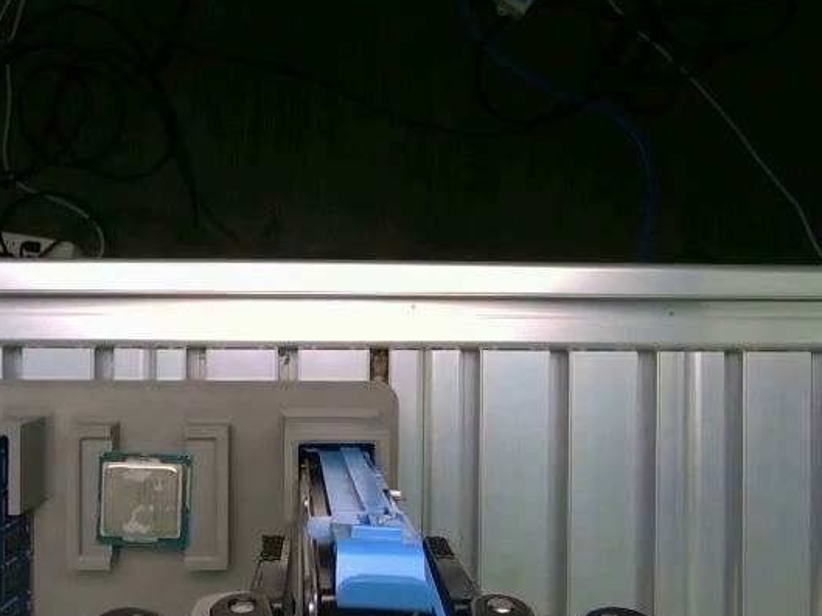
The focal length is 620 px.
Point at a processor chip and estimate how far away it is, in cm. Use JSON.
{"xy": [145, 501], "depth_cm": 24.5}
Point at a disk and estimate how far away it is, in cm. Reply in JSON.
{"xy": [353, 492], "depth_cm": 16.7}
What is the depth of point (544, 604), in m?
0.27
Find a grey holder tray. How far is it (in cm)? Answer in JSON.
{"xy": [249, 409], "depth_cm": 26.0}
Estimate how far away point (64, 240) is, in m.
1.10
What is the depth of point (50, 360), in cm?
26.4
